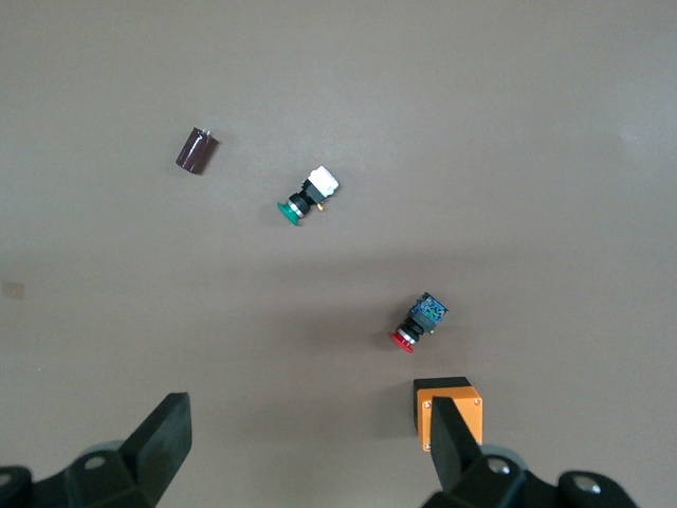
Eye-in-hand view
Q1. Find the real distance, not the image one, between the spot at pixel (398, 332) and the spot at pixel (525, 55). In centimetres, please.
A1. That's roughly 39.3 centimetres.

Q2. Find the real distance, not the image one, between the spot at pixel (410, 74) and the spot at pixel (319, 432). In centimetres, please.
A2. That's roughly 50.5 centimetres.

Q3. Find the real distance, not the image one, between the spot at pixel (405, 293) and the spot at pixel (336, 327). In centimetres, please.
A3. That's roughly 10.5 centimetres.

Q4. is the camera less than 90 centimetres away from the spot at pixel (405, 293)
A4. yep

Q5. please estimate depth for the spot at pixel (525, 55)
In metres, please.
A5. The spot at pixel (525, 55) sits about 0.517 metres away.

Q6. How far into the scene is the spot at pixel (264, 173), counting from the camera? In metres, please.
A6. 0.534 metres from the camera.

